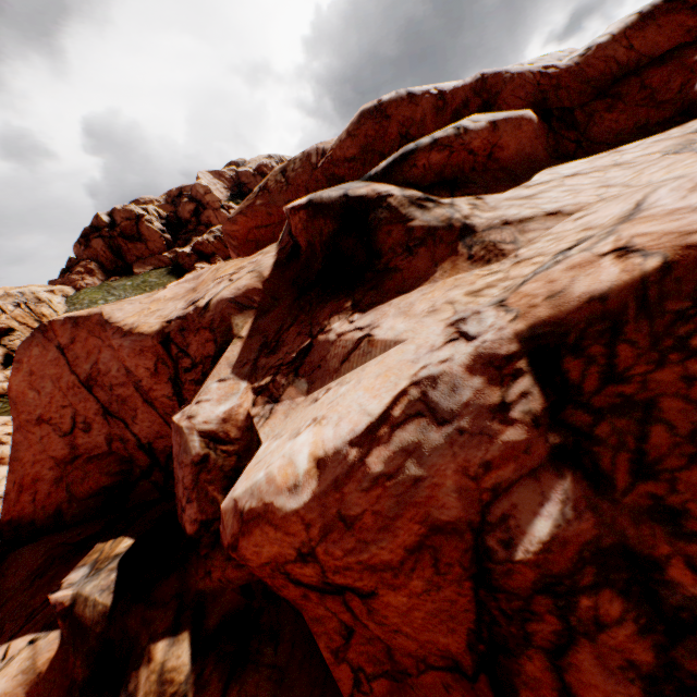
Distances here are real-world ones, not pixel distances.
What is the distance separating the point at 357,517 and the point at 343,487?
562 millimetres

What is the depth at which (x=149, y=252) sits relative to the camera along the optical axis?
6291 cm

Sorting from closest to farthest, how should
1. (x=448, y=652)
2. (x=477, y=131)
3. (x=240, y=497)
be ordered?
(x=448, y=652) < (x=240, y=497) < (x=477, y=131)

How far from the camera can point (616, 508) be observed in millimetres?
4770

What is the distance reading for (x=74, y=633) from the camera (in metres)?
9.83

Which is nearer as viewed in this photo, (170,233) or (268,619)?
(268,619)

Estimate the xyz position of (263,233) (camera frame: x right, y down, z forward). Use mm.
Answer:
(-5673, -7624, 23125)

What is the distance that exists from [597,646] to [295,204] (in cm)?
1538

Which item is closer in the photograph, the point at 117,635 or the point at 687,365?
the point at 687,365

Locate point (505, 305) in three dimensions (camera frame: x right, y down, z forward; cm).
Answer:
(330, -90, 730)

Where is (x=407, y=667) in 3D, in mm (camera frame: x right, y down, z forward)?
(1087, 5834, 6383)

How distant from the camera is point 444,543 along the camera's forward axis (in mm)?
5586

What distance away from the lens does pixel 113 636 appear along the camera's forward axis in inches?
374

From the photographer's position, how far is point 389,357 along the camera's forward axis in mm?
8172

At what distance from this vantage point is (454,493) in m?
5.51

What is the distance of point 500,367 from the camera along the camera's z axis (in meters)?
6.10

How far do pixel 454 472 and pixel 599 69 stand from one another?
1881 cm

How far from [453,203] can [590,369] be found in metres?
8.67

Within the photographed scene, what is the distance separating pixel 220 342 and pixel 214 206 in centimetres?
6646

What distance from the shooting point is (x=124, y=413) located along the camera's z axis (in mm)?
18781

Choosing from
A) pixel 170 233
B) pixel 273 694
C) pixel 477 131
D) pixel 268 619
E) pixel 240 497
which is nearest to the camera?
pixel 240 497

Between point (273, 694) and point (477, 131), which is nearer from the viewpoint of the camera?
point (273, 694)

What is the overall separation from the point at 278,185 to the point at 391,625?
2288 cm
